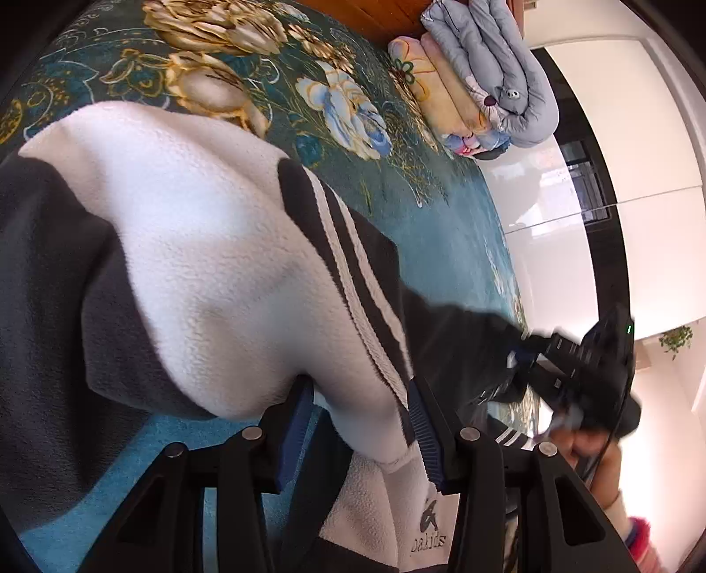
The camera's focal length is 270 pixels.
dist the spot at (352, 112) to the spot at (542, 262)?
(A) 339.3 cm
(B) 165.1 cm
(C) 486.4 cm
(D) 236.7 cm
B
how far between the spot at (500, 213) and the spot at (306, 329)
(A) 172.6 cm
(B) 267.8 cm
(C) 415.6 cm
A
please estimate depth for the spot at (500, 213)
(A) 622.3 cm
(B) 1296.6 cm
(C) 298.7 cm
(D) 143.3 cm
D
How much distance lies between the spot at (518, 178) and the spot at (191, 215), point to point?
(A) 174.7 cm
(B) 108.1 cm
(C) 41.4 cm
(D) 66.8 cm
A
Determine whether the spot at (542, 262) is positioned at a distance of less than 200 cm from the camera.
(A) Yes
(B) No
A
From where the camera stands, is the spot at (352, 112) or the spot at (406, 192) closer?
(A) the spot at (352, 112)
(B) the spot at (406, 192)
A
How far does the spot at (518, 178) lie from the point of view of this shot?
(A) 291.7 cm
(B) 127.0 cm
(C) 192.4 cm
B
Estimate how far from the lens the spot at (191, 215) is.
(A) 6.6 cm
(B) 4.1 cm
A
